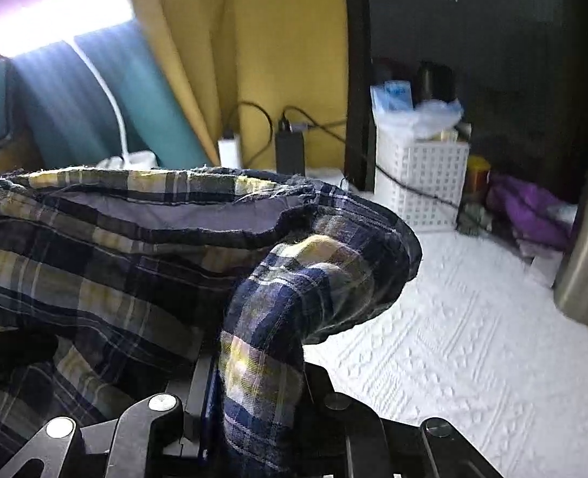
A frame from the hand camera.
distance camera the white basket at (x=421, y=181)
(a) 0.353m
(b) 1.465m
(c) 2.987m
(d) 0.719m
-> a
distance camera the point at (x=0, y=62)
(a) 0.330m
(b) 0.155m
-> a
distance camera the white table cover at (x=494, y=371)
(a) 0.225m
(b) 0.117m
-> a
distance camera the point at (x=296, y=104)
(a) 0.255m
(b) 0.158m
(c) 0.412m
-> c
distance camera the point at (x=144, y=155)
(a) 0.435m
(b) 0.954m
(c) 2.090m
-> a
